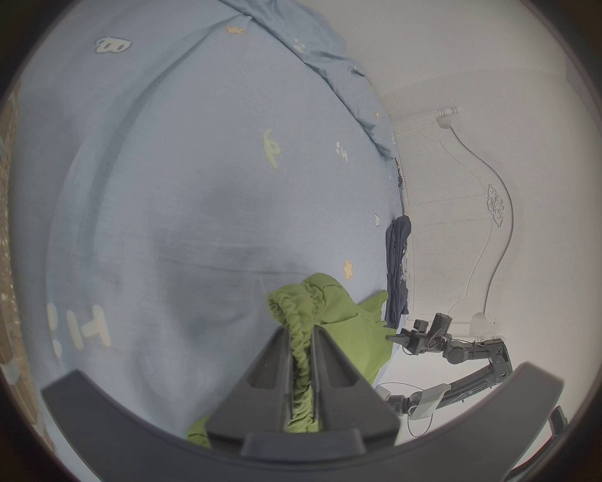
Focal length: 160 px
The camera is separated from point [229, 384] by 10.9 cm.
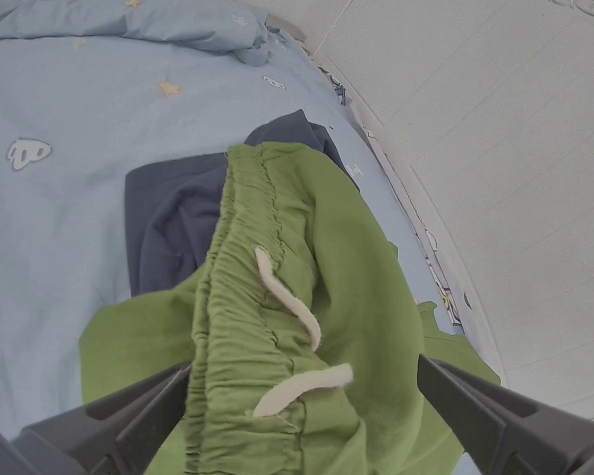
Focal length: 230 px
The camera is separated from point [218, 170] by 20.9 cm.
